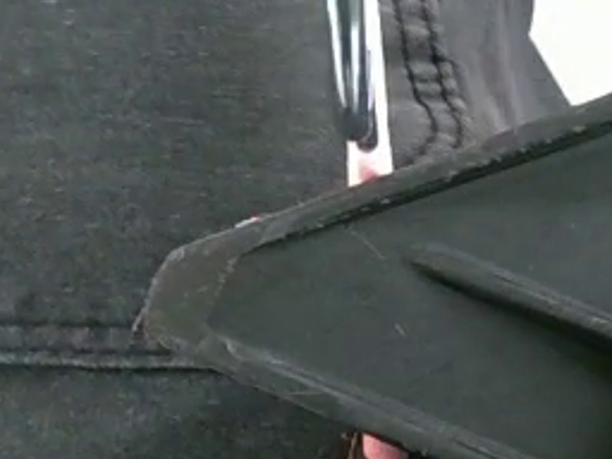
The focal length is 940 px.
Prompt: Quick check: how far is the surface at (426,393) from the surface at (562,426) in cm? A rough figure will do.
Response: 2

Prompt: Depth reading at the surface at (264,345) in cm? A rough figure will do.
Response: 12

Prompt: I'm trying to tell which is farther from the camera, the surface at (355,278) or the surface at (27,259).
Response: surface at (27,259)

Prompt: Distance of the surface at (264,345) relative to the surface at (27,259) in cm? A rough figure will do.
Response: 9

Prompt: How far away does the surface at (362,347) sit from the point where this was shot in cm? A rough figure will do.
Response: 12

